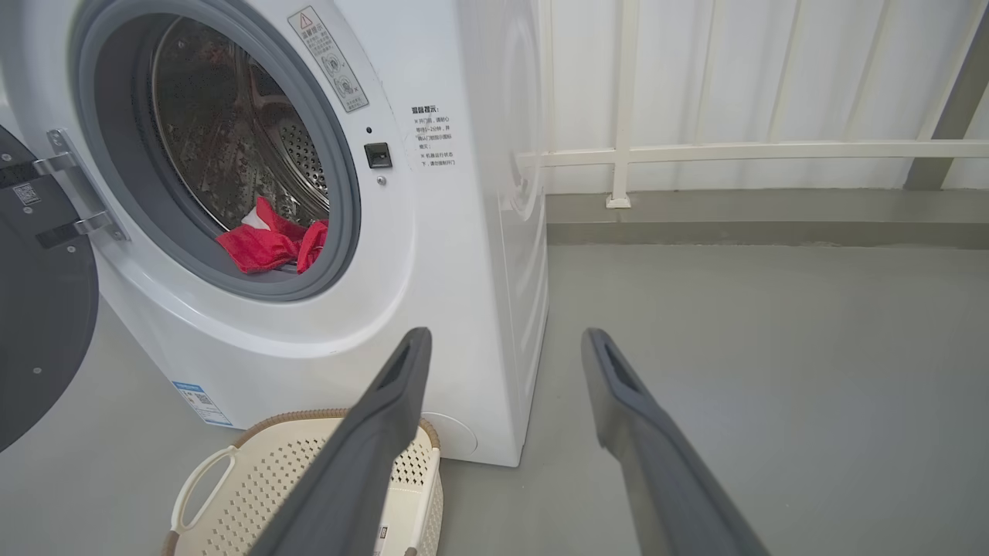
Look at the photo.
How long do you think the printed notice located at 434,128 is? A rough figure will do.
45 mm
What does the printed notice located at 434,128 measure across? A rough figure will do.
29 mm
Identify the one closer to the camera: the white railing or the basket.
the basket
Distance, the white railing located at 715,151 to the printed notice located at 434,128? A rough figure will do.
849 mm
